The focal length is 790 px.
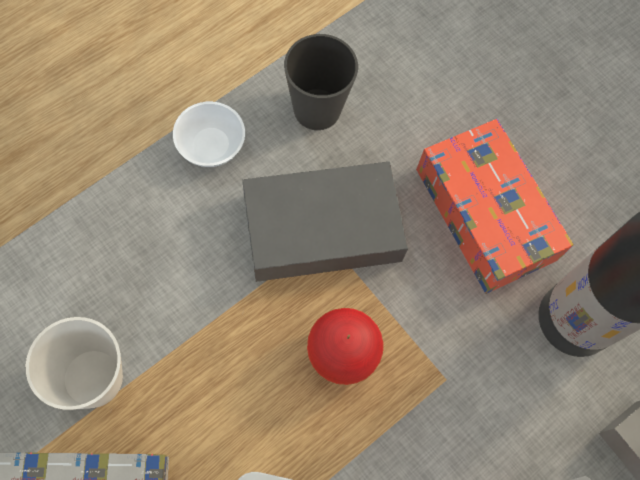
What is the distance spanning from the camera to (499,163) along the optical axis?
35.73 inches

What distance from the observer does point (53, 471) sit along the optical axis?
787mm

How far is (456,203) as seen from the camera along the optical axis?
34.95 inches

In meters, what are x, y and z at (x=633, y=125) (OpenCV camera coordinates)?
(0.395, -0.144, 0.999)

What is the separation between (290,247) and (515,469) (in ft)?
1.113

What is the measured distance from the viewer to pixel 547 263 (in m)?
0.913

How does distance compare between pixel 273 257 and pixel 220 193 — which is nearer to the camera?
pixel 273 257

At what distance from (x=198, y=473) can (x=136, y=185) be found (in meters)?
0.339

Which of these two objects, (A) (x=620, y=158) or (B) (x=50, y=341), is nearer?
(B) (x=50, y=341)

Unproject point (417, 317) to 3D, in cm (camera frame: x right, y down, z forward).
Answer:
(11.1, 8.8, 89.9)

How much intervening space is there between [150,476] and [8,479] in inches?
5.47

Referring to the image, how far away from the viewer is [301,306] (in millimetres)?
896

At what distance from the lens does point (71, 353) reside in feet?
2.780

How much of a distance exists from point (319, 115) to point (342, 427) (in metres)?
0.356

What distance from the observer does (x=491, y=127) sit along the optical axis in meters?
0.923

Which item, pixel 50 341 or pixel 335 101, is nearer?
pixel 50 341

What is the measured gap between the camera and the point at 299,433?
0.848m
